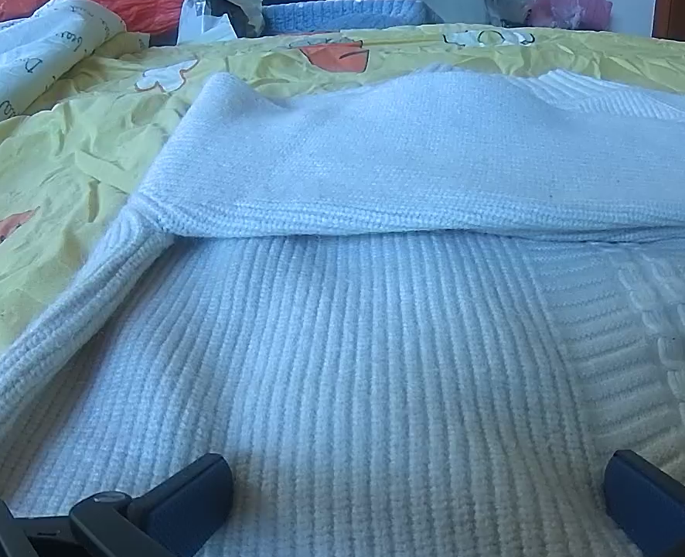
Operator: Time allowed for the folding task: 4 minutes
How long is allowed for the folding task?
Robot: 4 minutes
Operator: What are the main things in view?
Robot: A knit garment, yellow printed fabric, gripper fingers, items in the background
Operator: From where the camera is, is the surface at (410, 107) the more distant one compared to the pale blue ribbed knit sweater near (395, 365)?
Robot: yep
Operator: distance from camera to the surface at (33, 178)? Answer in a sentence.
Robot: It's 36.3 cm away.
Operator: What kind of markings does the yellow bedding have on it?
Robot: It has scattered printed shapes in reddish-orange and white.
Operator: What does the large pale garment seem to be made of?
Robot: It seems to be made of soft knitted yarn.
